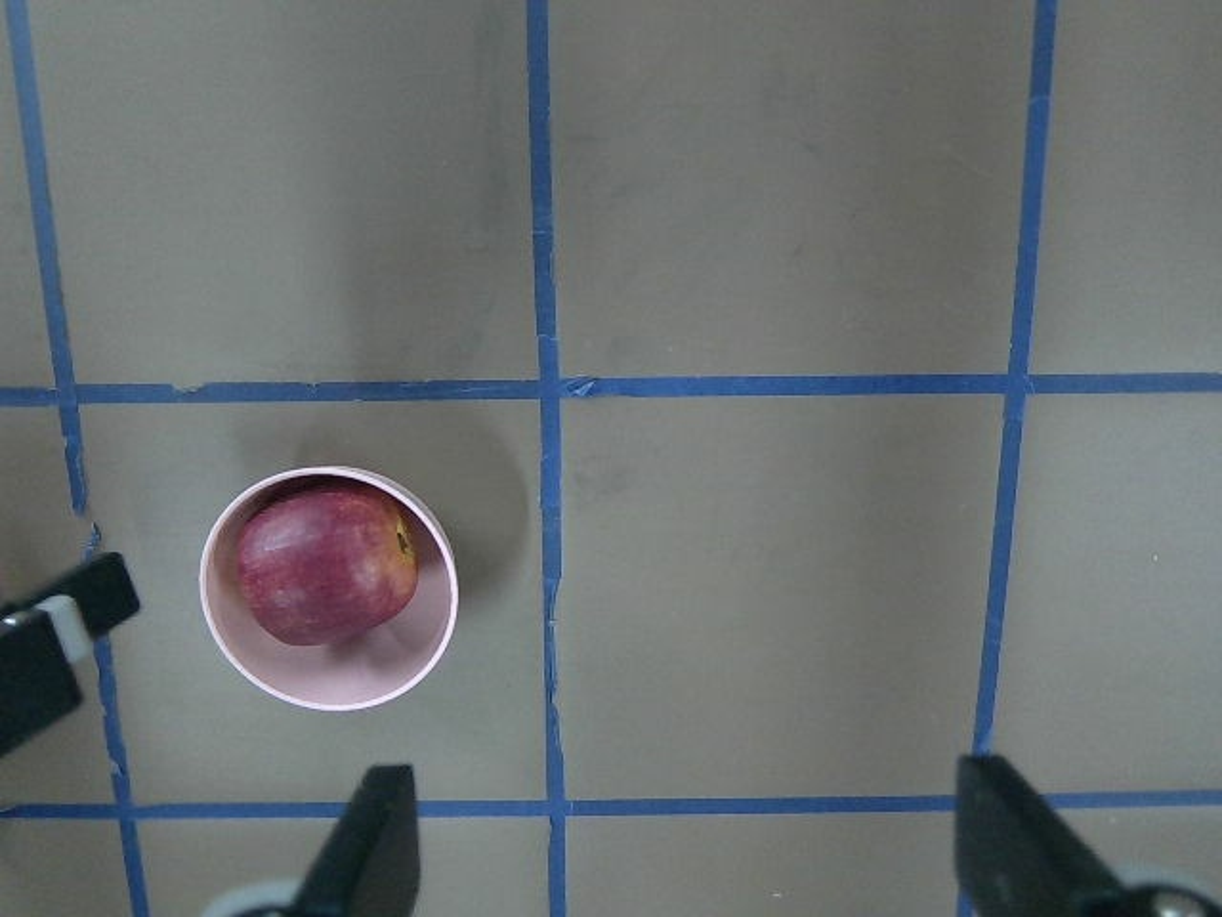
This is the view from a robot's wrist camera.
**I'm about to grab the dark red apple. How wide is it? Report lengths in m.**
~0.076 m.

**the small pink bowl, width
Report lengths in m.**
~0.117 m.

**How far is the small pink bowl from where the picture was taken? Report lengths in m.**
~0.442 m.

